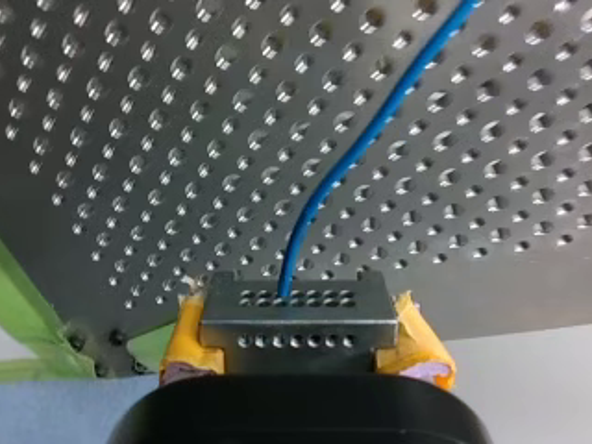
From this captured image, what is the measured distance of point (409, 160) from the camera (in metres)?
0.259

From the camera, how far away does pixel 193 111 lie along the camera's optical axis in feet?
0.824

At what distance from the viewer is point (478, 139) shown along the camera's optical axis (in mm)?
251

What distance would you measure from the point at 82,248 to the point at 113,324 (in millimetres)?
64

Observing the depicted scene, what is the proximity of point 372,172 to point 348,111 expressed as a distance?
0.034 meters

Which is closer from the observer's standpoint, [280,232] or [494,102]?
[494,102]

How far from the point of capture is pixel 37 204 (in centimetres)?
29.0

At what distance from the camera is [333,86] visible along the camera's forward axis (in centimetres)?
24.0

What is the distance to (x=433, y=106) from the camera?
0.800 feet

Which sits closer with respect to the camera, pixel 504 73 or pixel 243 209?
pixel 504 73

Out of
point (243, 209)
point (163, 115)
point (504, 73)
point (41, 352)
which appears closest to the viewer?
point (504, 73)

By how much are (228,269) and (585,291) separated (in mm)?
195

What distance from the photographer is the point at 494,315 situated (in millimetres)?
321

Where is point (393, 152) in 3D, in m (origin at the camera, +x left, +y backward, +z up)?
(-0.045, -0.261, 0.032)

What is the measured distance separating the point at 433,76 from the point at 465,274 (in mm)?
117

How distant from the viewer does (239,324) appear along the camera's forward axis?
0.115m

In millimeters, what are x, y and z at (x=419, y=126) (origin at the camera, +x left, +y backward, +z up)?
(-55, -252, 43)

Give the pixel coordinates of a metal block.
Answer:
[298, 309]
